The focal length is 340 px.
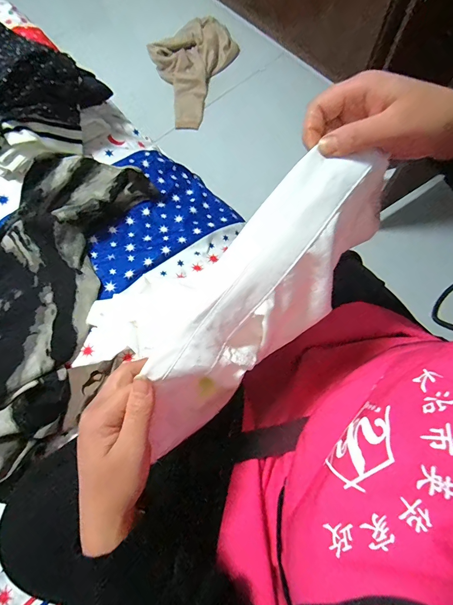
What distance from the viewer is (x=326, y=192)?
0.261 metres

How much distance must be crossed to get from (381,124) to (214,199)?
1.711 feet

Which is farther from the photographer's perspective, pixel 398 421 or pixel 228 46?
pixel 228 46

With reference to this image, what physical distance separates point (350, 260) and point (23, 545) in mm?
628

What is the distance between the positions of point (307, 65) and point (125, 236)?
1.464 meters

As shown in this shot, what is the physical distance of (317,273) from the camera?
0.284 meters

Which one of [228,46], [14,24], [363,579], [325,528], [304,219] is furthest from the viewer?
[228,46]

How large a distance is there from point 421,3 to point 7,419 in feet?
3.463

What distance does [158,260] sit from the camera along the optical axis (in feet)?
1.971

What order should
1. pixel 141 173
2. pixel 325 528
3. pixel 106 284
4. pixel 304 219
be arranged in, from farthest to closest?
pixel 141 173 → pixel 106 284 → pixel 304 219 → pixel 325 528

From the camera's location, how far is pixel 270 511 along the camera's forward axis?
0.364 metres

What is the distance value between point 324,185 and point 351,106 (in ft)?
0.193

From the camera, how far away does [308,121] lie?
0.256 m

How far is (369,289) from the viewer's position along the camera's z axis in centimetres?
61.2

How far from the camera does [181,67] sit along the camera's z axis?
146.7 cm

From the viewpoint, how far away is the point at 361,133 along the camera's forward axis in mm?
243

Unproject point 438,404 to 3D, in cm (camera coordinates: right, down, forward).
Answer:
(12.7, 6.1, 20.5)

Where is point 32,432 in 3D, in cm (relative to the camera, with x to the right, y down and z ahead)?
(-25.3, 17.0, 44.9)

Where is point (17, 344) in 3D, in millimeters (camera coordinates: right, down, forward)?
(-292, 59, 481)

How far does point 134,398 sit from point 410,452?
0.185m

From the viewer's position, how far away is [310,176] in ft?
0.848

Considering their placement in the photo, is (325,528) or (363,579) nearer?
(363,579)

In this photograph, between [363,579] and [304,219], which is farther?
[304,219]
